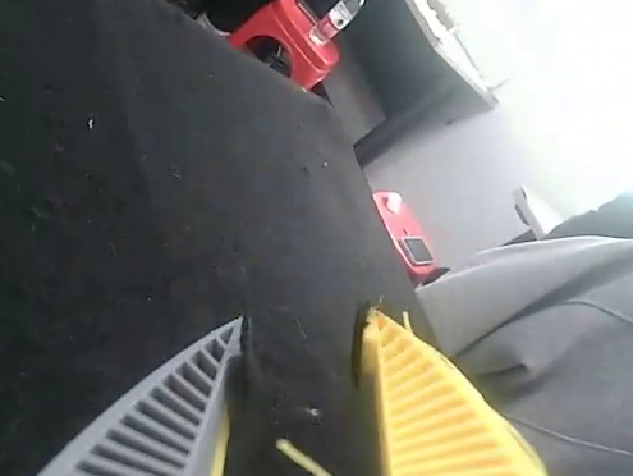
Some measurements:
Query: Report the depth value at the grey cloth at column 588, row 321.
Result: 0.612 meters.
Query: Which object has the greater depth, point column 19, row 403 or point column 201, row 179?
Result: Point column 201, row 179.
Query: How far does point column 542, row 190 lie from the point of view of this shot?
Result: 2.370 meters.
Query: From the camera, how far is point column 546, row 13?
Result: 2.414 meters.
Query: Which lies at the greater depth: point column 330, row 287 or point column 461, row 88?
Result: Point column 461, row 88.
